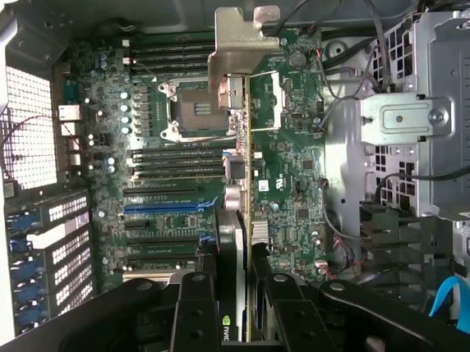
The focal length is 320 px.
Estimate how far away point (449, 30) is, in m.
0.284
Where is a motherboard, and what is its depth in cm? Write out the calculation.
Position in the image: (176, 150)
Edge pixels: (88, 165), (323, 152)
Apparent size = √((323 - 88)² + (165 - 152)²) = 235 px
Real size ≈ 28.2 cm
Depth = focal length · real size / apparent size = 320 · 28.2 / 235 = 38.4 cm
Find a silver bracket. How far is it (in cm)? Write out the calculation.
Position in the image: (393, 118)
Edge pixels: (358, 118), (451, 118)
Apparent size = 451 - 358 = 93 px
Real size ≈ 8.8 cm
Depth = focal length · real size / apparent size = 320 · 8.8 / 93 = 30.3 cm
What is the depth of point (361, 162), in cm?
39.8
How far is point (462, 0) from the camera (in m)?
0.298
